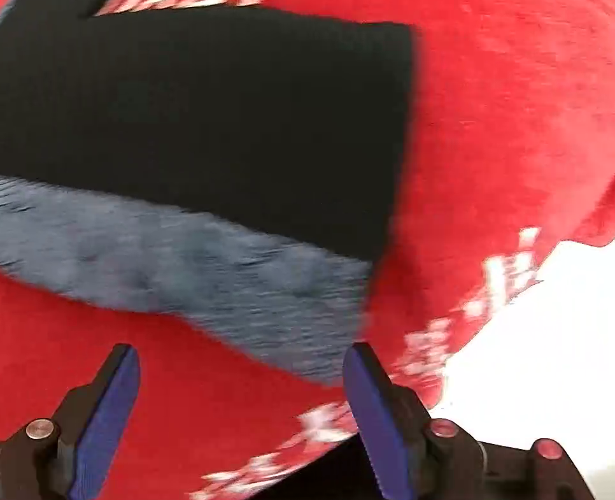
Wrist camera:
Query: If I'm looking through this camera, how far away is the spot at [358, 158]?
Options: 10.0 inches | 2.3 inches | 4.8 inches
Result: 4.8 inches
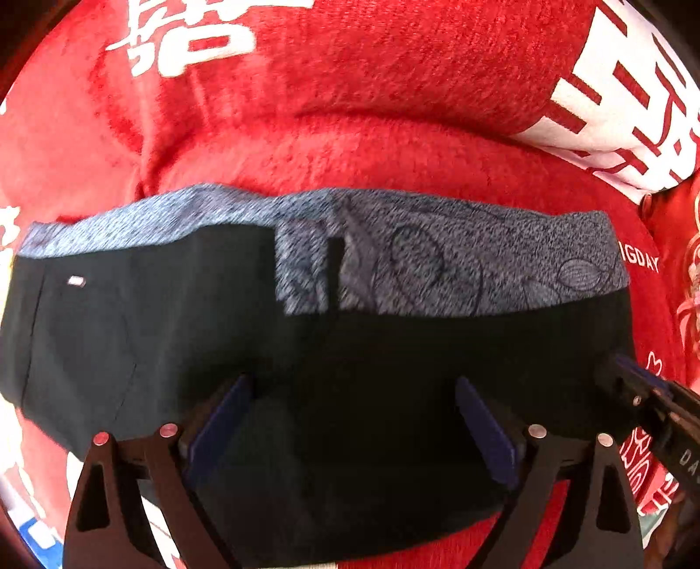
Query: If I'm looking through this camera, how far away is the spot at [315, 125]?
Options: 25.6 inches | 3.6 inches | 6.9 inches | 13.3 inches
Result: 6.9 inches
